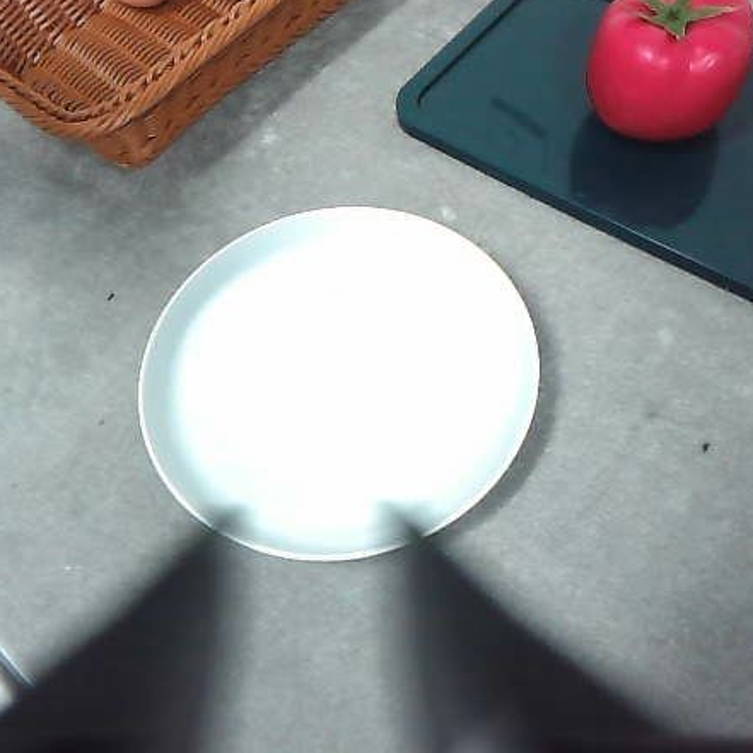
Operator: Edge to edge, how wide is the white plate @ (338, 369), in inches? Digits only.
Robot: 7.3
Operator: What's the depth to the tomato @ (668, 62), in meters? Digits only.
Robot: 0.358
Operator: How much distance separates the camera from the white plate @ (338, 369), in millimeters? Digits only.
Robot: 372
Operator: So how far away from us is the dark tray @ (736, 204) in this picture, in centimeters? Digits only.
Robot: 37.9
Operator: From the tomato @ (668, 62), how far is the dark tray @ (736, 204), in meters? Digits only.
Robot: 0.078
